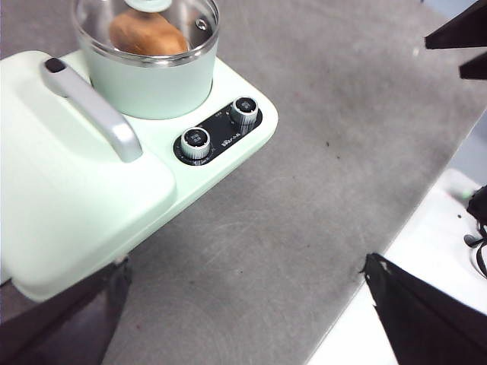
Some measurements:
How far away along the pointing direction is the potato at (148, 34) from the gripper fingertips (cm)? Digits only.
30.3

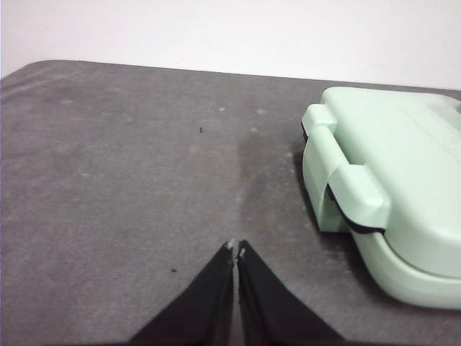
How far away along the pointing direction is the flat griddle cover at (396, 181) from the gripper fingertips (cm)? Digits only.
10.8

